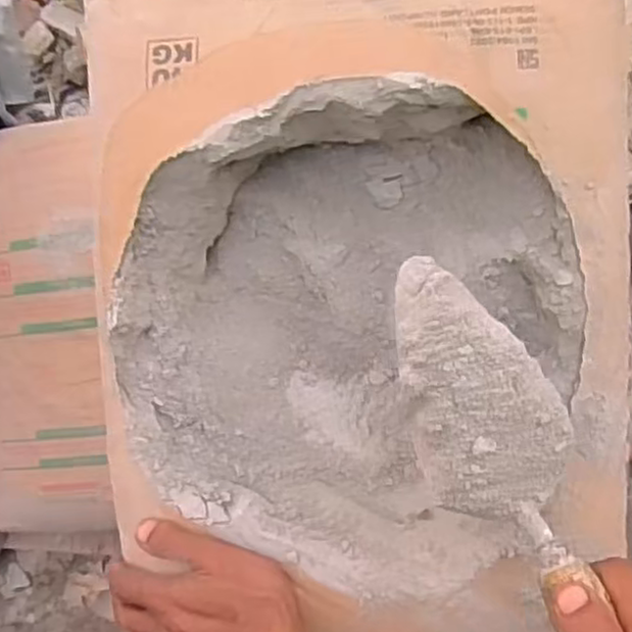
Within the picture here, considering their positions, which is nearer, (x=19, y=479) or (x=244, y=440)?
(x=244, y=440)

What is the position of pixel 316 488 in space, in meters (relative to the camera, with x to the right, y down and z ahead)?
(0.001, 0.133, 0.543)

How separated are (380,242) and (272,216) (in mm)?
86

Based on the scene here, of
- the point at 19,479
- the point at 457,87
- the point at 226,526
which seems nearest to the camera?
the point at 457,87

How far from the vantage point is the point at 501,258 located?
520 mm

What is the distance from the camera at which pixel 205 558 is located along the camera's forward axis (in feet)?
1.59

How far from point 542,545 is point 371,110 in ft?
0.96

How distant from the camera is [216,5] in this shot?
1.686 ft

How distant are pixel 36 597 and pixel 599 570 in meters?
1.07

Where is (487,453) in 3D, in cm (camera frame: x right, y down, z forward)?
(9.5, 7.7, 38.8)

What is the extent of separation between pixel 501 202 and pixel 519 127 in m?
0.07

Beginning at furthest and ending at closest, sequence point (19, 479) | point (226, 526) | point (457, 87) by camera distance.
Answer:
point (19, 479)
point (226, 526)
point (457, 87)

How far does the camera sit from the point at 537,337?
0.52 metres

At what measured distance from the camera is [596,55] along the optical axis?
1.564ft

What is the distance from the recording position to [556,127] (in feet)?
1.53

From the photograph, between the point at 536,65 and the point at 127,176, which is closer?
the point at 536,65

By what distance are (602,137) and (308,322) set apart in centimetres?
25.3

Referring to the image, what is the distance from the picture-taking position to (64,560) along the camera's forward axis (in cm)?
118.2

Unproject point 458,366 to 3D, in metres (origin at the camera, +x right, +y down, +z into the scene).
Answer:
(0.078, 0.028, 0.386)

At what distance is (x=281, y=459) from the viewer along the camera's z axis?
0.56 meters

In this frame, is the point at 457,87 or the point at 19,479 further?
the point at 19,479

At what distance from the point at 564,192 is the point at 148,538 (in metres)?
0.37

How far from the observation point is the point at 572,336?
484mm
